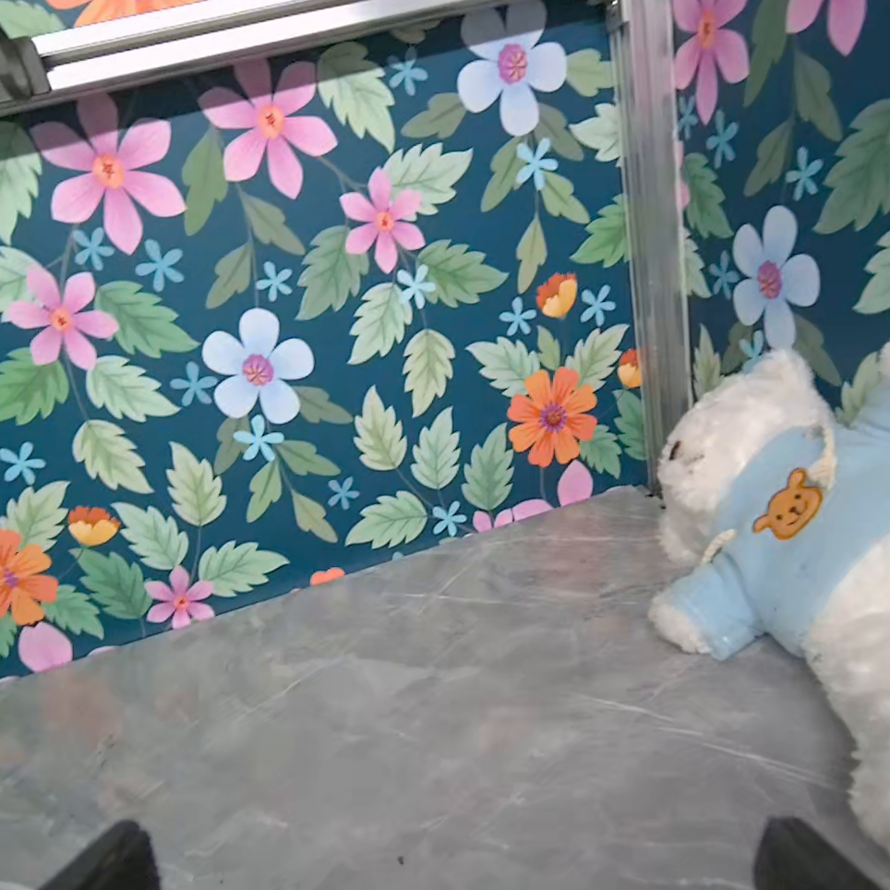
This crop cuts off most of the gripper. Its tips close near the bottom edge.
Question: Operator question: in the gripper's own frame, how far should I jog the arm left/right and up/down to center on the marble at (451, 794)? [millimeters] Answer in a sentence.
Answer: It's 4mm to the right and 181mm down.

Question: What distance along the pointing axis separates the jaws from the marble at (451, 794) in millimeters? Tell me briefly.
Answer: About 161mm, forward only.

